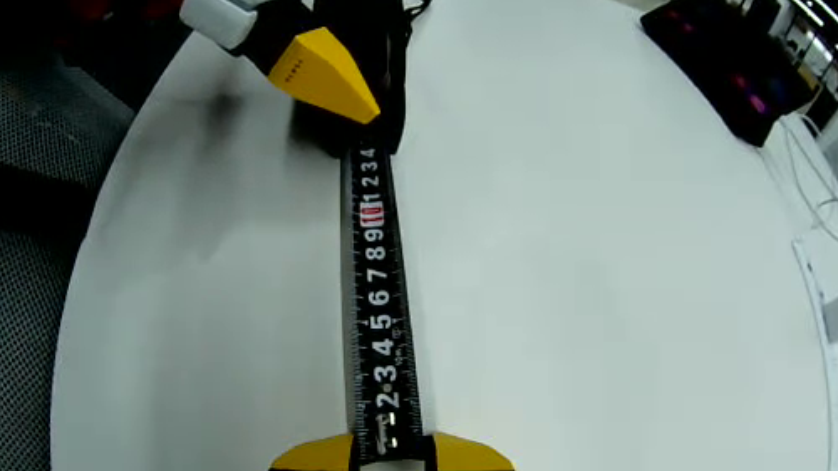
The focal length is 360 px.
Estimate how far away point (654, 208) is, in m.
0.173
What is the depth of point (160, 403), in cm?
13.2
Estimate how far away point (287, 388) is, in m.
0.137
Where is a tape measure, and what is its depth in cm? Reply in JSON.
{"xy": [386, 411], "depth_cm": 11.0}
